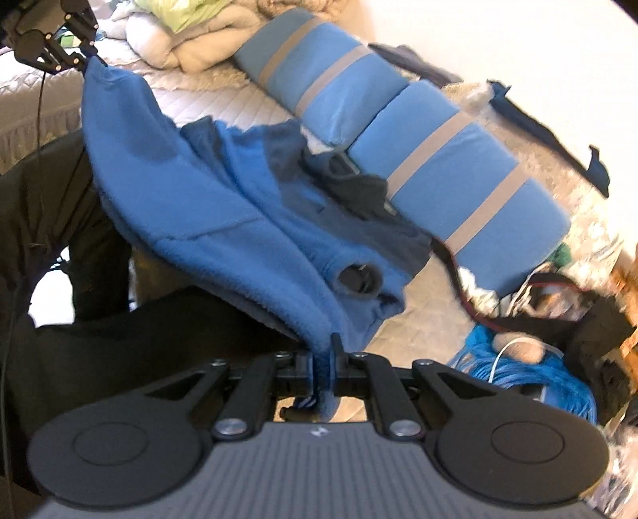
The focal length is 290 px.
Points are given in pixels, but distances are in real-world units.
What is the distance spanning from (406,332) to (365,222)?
0.222m

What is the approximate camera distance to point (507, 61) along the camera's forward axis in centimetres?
66.2

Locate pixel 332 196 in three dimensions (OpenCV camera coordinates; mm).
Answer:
(31, -144, 573)

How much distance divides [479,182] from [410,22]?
2.616 feet

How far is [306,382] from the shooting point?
89 mm

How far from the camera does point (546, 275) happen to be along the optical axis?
525mm

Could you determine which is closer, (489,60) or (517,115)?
(517,115)

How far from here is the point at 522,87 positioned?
58.2 centimetres

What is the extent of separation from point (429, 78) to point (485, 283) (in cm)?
62.4

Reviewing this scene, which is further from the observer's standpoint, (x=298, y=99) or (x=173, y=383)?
(x=298, y=99)

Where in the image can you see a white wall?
(498, 36)

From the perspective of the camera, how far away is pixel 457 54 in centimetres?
77.1

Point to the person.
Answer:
[60, 208]

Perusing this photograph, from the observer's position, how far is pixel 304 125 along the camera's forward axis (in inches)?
33.28

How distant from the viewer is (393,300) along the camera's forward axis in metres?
0.460

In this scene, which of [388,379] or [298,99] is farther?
[298,99]

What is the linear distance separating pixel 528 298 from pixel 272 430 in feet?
2.273

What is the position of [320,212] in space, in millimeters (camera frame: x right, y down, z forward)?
(7, -102, 524)

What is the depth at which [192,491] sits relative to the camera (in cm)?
3.6

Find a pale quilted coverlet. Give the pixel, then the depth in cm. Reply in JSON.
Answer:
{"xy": [223, 104], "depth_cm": 73.3}
